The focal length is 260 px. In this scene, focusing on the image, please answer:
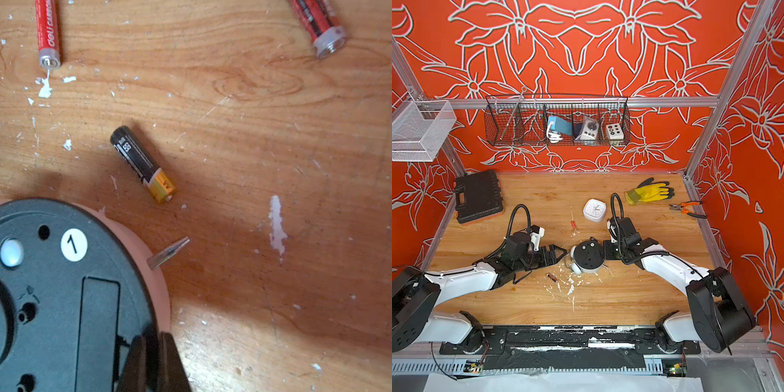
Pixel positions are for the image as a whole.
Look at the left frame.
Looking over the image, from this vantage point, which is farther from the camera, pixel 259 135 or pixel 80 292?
pixel 259 135

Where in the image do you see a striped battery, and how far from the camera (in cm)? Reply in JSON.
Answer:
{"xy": [311, 14], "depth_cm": 13.8}

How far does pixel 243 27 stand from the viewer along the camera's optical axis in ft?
0.50

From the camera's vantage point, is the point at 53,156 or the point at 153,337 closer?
the point at 153,337

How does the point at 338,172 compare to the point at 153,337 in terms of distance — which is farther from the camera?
the point at 338,172

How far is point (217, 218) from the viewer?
148 millimetres

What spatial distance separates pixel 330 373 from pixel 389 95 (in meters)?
0.13

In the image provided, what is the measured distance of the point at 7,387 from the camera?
9.7 centimetres

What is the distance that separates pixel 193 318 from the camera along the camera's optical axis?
14.5 cm

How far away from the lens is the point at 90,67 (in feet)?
0.55

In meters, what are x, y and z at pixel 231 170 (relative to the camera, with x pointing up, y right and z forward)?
(0.013, 0.019, 0.148)

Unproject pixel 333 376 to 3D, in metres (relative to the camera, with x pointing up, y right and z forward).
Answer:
(-0.081, 0.065, 0.134)

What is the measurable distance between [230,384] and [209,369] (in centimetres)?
1.2

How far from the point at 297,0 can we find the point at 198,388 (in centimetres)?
19.6

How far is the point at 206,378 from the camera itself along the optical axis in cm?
14.2

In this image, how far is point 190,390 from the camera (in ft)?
0.23

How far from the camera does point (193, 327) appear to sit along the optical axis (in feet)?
0.47

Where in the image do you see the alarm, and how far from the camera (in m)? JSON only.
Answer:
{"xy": [32, 316], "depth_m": 0.099}

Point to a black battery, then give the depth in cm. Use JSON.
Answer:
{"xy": [143, 163], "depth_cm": 14.2}

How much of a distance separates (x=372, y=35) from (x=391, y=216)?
0.271 ft
